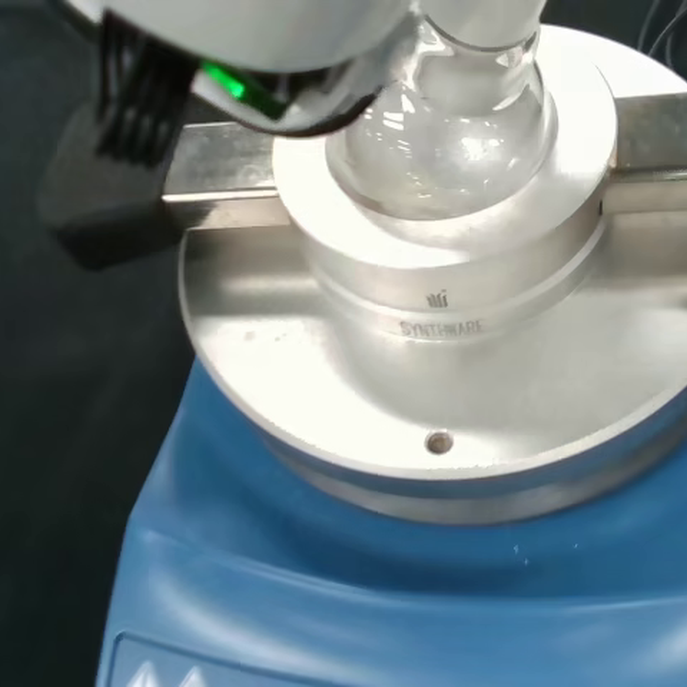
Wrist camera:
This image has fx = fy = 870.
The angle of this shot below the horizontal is 55 degrees.
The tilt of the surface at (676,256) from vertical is 85 degrees.
